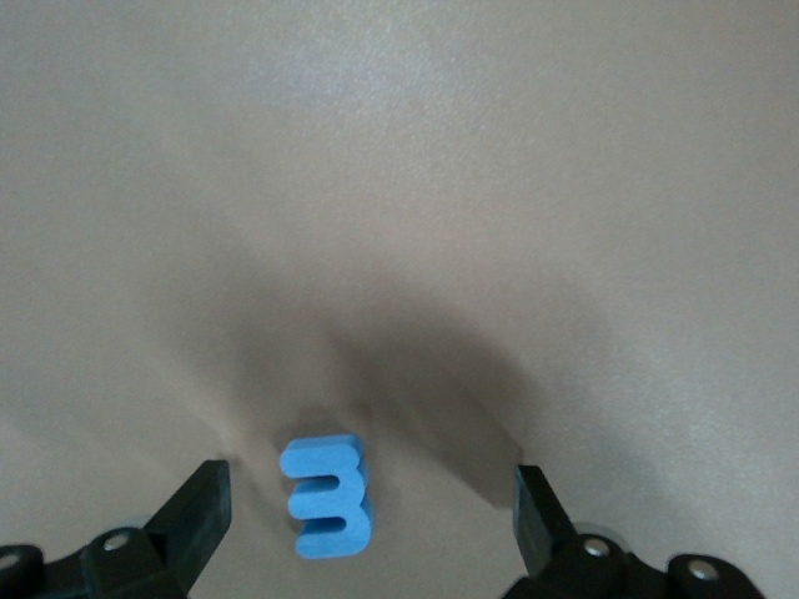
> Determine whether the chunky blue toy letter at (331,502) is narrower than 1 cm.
nope
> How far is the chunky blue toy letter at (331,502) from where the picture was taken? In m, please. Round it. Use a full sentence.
The chunky blue toy letter at (331,502) is at a depth of 0.14 m.
